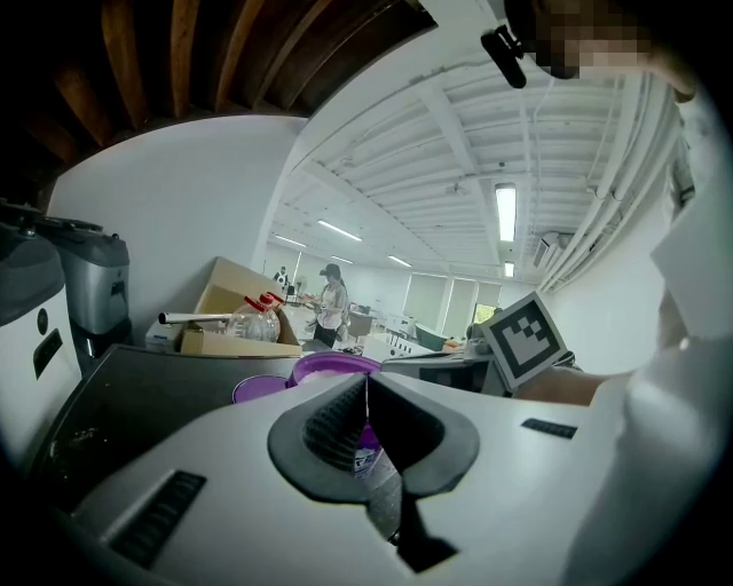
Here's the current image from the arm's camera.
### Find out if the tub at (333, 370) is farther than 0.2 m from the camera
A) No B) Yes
B) Yes

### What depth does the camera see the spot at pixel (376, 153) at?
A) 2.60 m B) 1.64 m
B) 1.64 m

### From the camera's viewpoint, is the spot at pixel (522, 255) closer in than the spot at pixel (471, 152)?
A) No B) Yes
A) No

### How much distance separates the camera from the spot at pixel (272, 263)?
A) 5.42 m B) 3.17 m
A) 5.42 m

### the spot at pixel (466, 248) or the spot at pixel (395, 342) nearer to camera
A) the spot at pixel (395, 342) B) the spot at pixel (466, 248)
A) the spot at pixel (395, 342)

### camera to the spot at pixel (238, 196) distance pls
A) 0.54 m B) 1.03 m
B) 1.03 m

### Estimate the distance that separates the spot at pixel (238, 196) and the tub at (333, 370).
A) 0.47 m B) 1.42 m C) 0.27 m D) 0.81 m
B) 1.42 m

